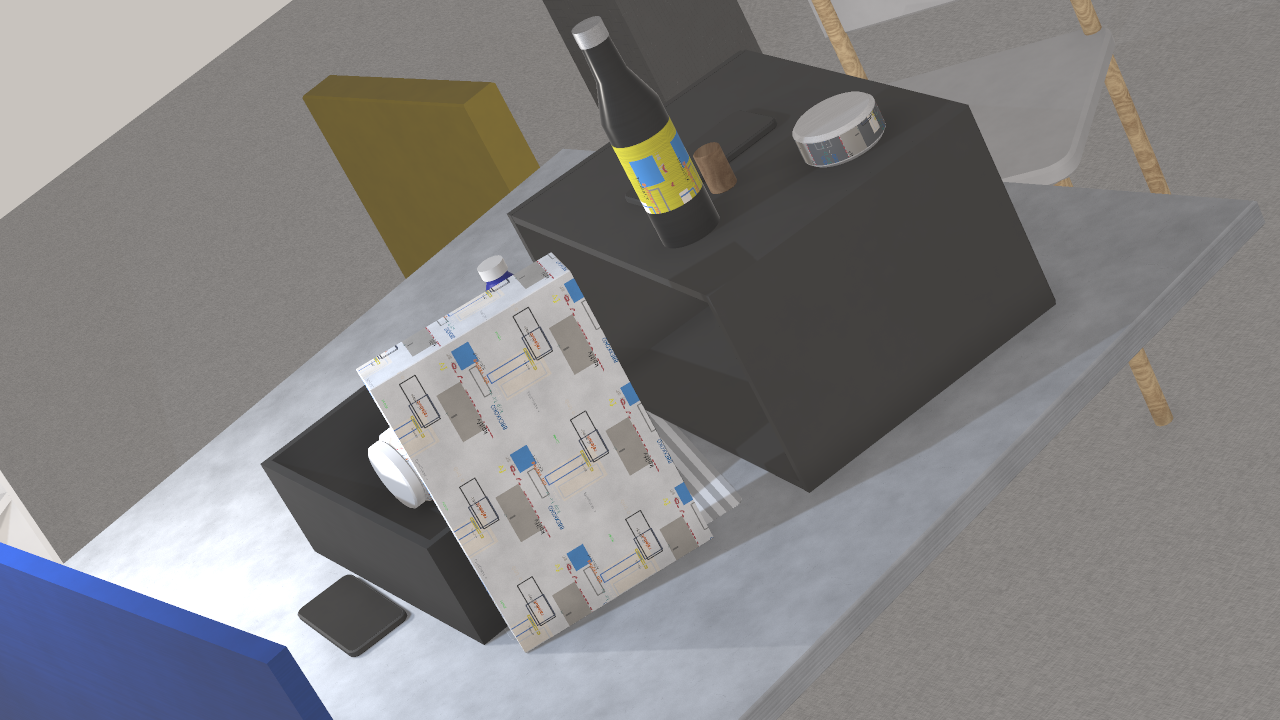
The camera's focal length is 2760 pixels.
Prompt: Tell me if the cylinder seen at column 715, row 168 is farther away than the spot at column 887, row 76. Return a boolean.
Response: false

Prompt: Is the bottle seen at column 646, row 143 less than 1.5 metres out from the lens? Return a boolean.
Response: false

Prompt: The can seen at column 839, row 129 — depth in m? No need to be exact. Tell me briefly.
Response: Depth: 2.6 metres.

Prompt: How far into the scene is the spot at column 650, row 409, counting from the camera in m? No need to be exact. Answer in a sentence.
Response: It's about 2.9 metres away.

